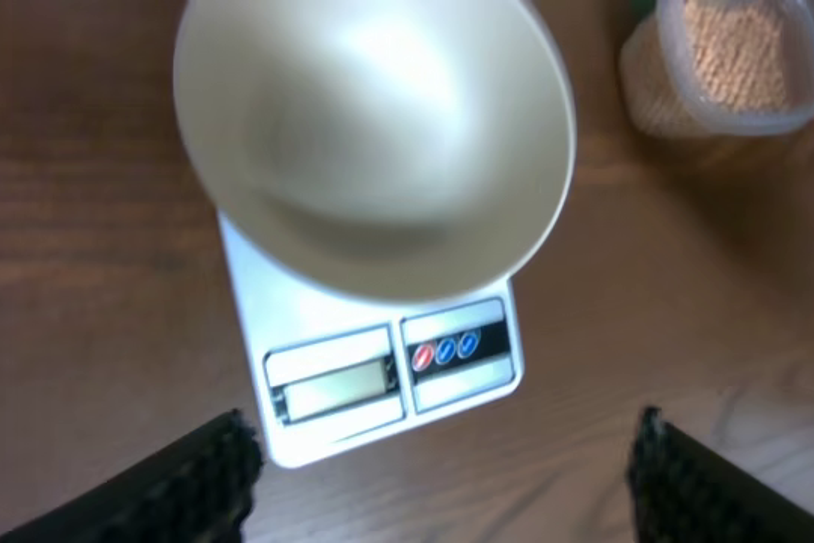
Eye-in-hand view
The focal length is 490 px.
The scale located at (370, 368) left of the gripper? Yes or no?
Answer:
yes
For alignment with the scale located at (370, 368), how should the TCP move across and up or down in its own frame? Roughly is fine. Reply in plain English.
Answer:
To line the gripper up with the scale located at (370, 368) in its own frame, it should move 4 cm left and 9 cm down.
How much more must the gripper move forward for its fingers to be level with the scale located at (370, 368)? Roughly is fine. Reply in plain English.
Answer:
Moving straight along its axis, the tool tip reaches the level of the scale located at (370, 368) after 14 cm.
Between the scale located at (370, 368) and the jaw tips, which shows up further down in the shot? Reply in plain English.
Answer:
In the shot, the jaw tips appear further down.
